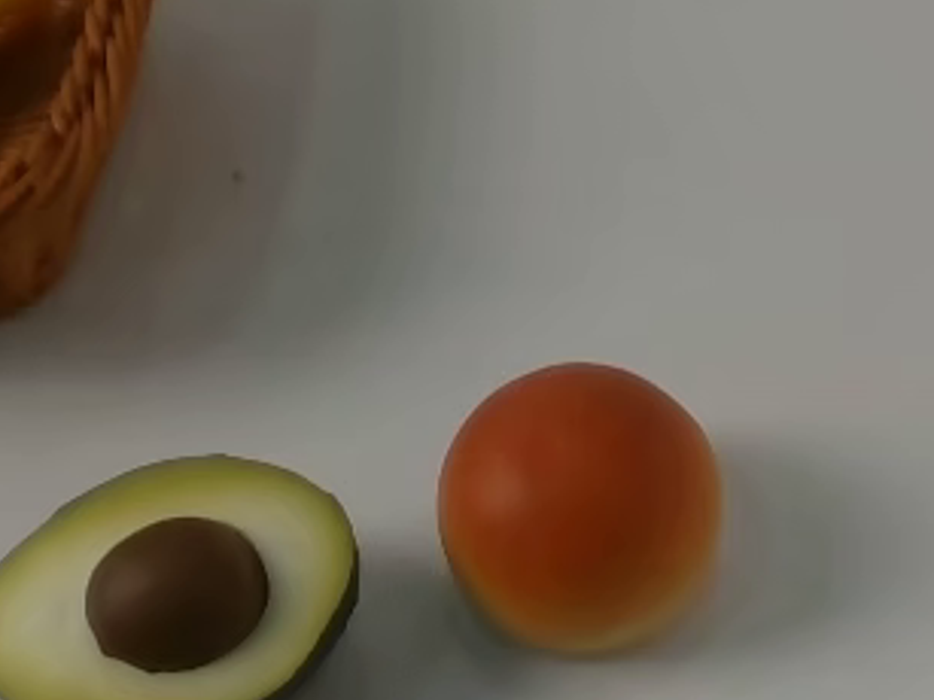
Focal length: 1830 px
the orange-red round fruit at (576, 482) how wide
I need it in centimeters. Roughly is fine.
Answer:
Around 6 cm, I'd say.
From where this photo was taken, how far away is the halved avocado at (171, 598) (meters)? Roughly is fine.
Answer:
0.39 m, roughly.
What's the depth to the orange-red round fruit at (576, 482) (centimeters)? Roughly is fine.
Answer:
About 40 cm from the camera.
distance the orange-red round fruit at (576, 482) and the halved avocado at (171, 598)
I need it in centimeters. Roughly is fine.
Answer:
Just about 9 cm.
